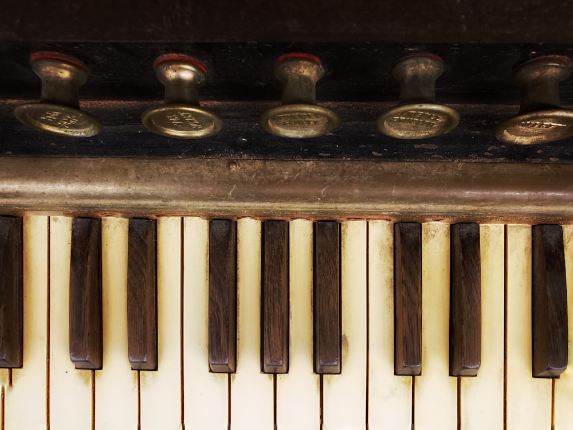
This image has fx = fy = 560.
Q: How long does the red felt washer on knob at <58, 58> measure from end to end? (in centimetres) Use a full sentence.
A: Along its longest axis, the red felt washer on knob at <58, 58> measures 2.4 cm.
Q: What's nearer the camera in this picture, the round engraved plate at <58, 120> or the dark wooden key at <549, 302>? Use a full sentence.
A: Between the dark wooden key at <549, 302> and the round engraved plate at <58, 120>, the nearer to the camera turns out to be the round engraved plate.
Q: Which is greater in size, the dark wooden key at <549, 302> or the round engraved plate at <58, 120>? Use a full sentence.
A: In actual size, the bigger of the round engraved plate at <58, 120> and the dark wooden key at <549, 302> is the dark wooden key.
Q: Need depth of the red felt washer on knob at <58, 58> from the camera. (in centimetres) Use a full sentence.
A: From the lens, the red felt washer on knob at <58, 58> is about 24.0 cm away.
